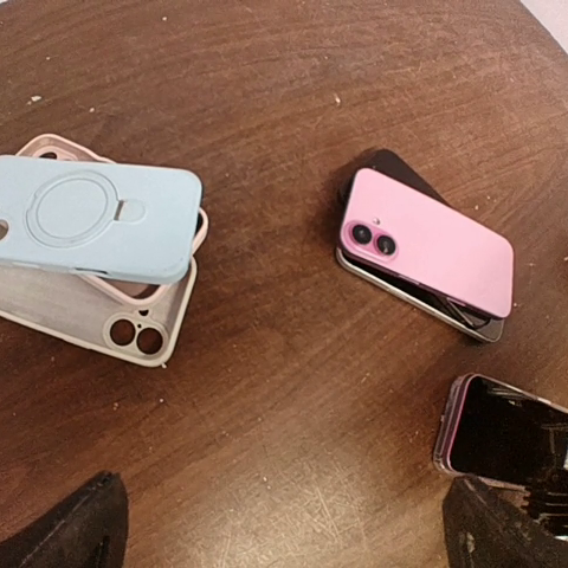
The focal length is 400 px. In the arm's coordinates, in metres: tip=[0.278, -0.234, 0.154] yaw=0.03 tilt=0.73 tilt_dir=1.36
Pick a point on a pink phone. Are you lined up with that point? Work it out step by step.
Pink phone: pixel (397, 230)
Where the gripper would land if lowered vertically: (236, 447)
Error right in the image ≈ 0.100 m
Error up in the image ≈ 0.139 m
Image right, in the arm's axes = (cos(yaw), sin(yaw)) = (cos(0.03), sin(0.03)) = (1.000, 0.030)
Image up, in the arm's axes = (-sin(yaw), cos(yaw)) = (-0.030, 1.000)
Move = error right × image right + error up × image up = 0.100 × (1.000, 0.030) + 0.139 × (-0.030, 1.000) = (0.096, 0.142) m
Target = tip + move = (0.278, -0.234) + (0.096, 0.142) = (0.374, -0.092) m
Distance to move = √(0.096² + 0.142²) = 0.171 m
Lined up (within 0.02 m)? 0.171 ≥ 0.02, so no
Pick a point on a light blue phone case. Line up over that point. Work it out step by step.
Light blue phone case: pixel (118, 221)
Where the gripper would land if lowered vertically: (236, 447)
Error right in the image ≈ -0.074 m
Error up in the image ≈ 0.121 m
Image right, in the arm's axes = (cos(yaw), sin(yaw)) = (cos(0.03), sin(0.03)) = (1.000, 0.030)
Image up, in the arm's axes = (-sin(yaw), cos(yaw)) = (-0.030, 1.000)
Move = error right × image right + error up × image up = -0.074 × (1.000, 0.030) + 0.121 × (-0.030, 1.000) = (-0.078, 0.119) m
Target = tip + move = (0.278, -0.234) + (-0.078, 0.119) = (0.200, -0.115) m
Distance to move = √((-0.078)² + 0.119²) = 0.142 m
Lined up before moving (within 0.02 m)? 0.142 ≥ 0.02, so no
